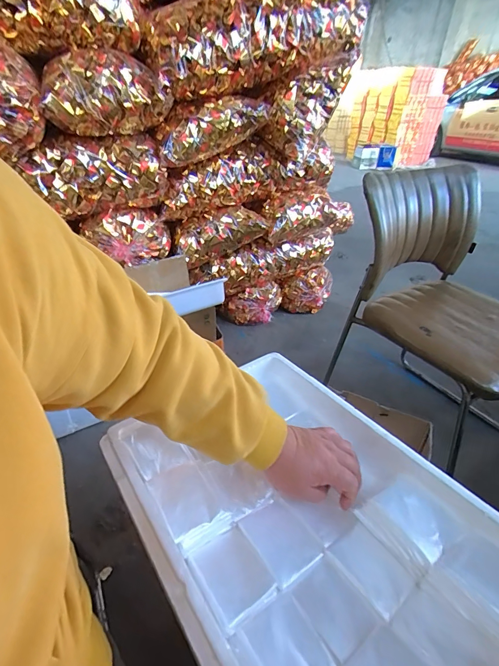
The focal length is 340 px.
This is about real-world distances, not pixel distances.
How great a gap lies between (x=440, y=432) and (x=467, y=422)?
0.096 meters

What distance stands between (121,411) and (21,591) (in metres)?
0.180

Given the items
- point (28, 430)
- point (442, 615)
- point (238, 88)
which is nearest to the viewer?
point (28, 430)

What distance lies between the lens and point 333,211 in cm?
142.8

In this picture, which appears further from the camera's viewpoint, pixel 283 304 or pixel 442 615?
pixel 283 304

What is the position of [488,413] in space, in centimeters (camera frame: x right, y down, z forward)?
(87.0, 29.1, 125.1)

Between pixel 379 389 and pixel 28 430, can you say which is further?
pixel 379 389

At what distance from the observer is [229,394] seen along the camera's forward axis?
0.349 metres

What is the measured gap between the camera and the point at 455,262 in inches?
43.33

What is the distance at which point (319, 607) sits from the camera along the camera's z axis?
35.3cm

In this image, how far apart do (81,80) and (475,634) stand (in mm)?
1284

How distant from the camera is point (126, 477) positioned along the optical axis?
41.3 cm

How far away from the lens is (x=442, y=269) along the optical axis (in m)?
1.116

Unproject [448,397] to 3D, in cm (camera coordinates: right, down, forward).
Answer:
(75.3, 24.4, 130.5)

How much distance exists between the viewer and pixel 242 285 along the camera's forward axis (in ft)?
4.627

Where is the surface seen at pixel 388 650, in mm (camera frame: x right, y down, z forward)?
(131, 299, 325)

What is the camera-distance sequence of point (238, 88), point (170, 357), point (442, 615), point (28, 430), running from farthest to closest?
point (238, 88) → point (442, 615) → point (170, 357) → point (28, 430)

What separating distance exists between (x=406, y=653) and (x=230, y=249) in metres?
1.165

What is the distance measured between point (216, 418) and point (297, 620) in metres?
0.215

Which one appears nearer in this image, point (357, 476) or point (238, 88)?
point (357, 476)

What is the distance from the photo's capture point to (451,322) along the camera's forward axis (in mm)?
945

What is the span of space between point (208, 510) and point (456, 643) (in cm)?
27.4

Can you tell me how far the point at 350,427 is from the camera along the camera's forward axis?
1.604ft
